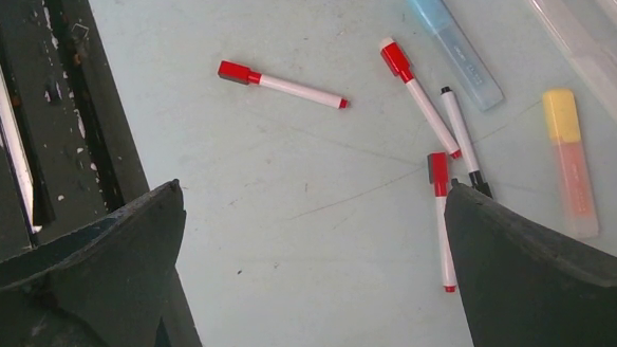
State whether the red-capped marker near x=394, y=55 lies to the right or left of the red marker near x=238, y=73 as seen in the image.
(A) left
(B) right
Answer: B
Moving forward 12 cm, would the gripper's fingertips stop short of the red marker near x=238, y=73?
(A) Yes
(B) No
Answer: A
